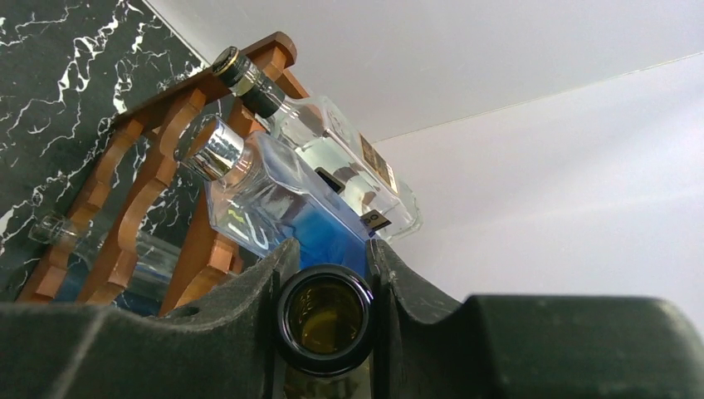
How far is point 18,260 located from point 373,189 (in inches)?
13.66

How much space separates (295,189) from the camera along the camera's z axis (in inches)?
8.94

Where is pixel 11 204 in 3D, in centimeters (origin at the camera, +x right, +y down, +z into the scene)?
(-32.7, 0.2, 34.1)

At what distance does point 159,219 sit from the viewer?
47.4 centimetres

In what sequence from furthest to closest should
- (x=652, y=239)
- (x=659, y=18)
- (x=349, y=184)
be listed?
(x=659, y=18), (x=652, y=239), (x=349, y=184)

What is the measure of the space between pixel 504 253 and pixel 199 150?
440 millimetres

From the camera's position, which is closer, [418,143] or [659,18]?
[659,18]

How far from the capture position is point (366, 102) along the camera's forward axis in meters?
0.681

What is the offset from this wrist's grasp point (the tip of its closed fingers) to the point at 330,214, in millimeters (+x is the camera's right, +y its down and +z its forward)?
(-8, -9, 104)

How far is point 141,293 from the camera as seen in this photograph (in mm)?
433

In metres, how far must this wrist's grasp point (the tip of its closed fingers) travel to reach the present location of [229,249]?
0.109

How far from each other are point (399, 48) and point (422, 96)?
0.334 ft

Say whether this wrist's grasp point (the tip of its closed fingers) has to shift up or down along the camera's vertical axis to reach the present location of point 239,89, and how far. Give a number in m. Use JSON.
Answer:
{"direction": "up", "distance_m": 0.108}

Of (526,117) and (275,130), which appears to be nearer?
(275,130)

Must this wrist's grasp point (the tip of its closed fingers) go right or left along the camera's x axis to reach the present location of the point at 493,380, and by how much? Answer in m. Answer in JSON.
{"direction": "right", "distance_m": 0.021}

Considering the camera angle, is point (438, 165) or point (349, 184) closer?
point (349, 184)

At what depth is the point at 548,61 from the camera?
22.36 inches

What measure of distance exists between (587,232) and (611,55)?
29.2cm

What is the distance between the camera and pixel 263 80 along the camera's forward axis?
0.953 ft

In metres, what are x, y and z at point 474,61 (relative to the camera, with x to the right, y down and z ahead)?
(0.199, -0.232, 0.585)

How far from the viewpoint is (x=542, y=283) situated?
459 millimetres

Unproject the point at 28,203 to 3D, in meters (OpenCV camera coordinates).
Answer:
(-0.322, 0.000, 0.354)

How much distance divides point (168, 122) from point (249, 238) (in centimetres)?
20.4

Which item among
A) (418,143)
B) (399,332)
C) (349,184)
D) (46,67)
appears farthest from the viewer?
(418,143)

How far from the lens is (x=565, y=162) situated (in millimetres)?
533

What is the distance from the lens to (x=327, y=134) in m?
0.317

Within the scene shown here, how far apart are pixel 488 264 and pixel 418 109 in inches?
12.69
